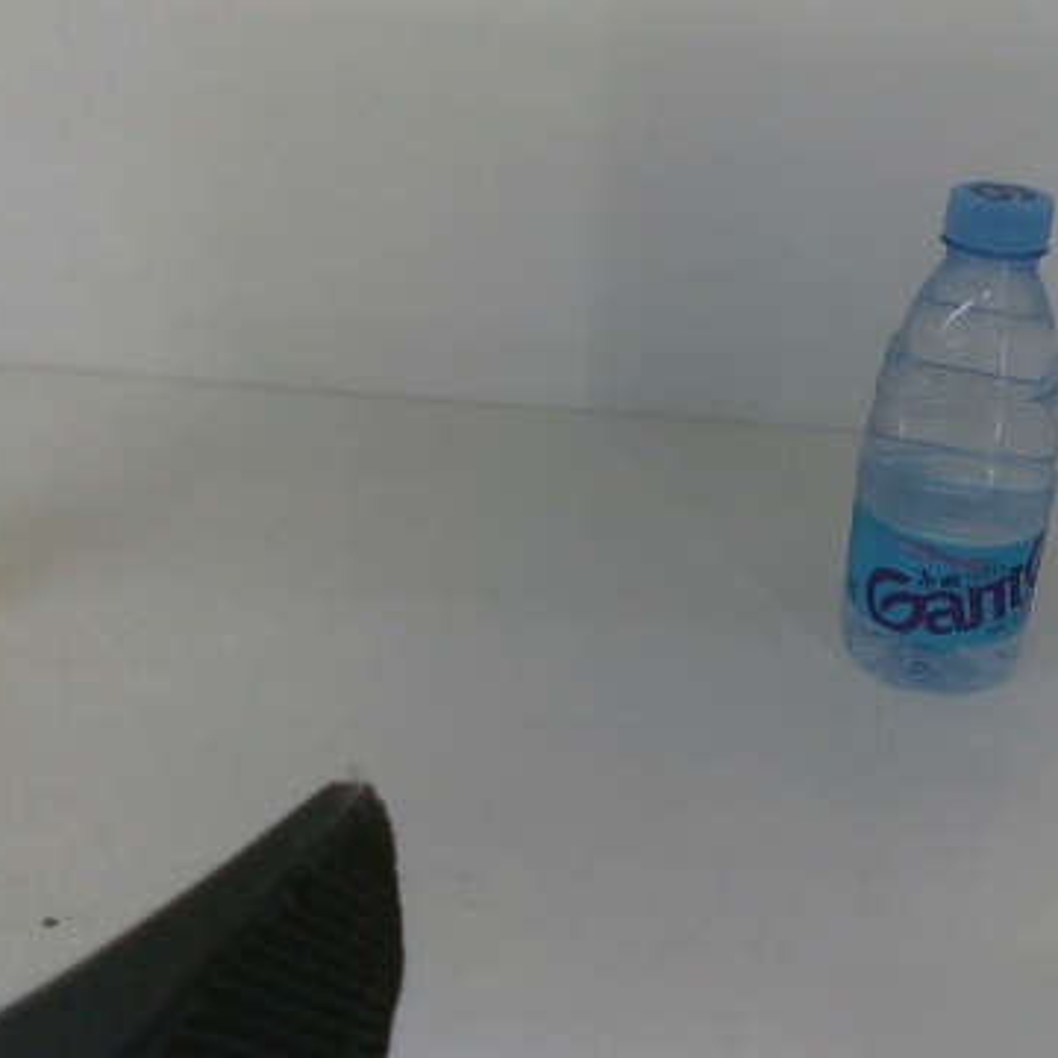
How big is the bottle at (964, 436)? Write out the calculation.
Real size ≈ 16.1 cm
Edge pixels: (918, 685), (1011, 185)
Size in the image = √((1011 − 918)² + (685 − 185)²) = 509 px
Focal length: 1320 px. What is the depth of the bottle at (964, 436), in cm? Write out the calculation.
Depth = focal length × real size / size in the image = 1320 × 16.1 / 509 = 41.8 cm
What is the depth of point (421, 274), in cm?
60.1
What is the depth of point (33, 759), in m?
0.381
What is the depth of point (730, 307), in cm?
60.6
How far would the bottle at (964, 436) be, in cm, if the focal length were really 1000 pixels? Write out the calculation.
Depth = focal length × real size / size in the image = 1000 × 16.1 / 509 = 31.6 cm
